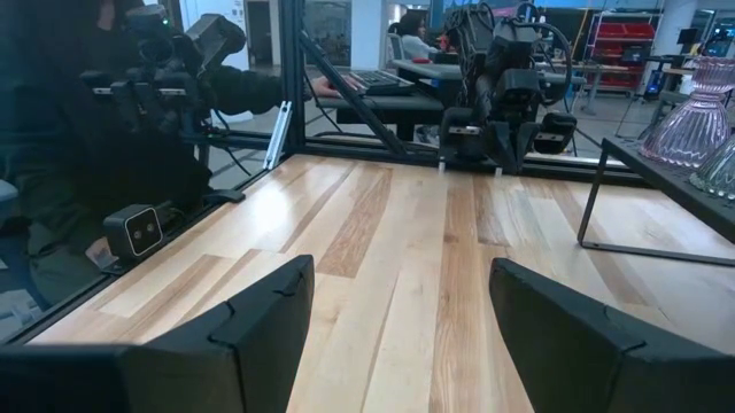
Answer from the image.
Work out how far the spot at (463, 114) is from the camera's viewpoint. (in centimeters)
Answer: 53.6 cm
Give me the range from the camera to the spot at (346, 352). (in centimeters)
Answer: 30.3 cm
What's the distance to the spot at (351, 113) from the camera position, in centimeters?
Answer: 89.3 cm
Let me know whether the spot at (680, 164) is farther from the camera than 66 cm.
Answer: no
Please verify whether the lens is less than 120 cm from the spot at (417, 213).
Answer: yes
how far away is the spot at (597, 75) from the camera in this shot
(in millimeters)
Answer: 4482 mm
